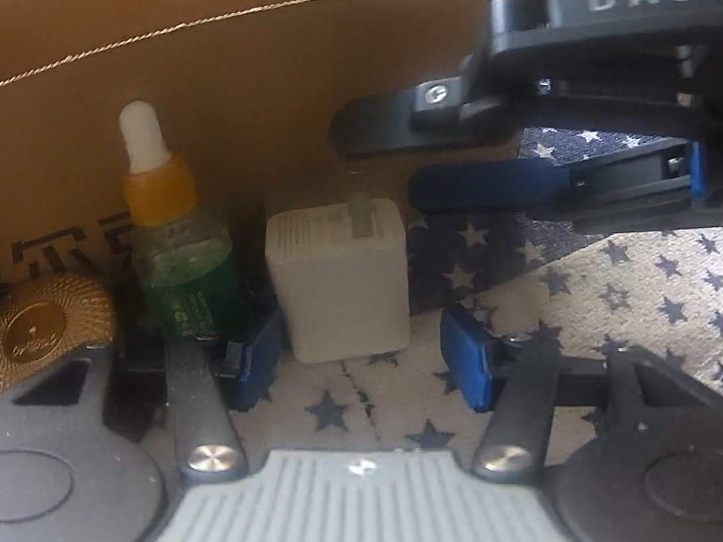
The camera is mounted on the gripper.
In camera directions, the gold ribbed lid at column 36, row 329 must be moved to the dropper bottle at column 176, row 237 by 5.0 cm to the right, 3.1 cm up and 0.8 cm forward.
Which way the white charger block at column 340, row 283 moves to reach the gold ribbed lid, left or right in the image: left.
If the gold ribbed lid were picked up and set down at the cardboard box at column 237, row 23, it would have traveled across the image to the right.
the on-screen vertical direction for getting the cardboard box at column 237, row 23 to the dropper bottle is down
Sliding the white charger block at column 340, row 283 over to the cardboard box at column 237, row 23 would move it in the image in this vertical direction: up.
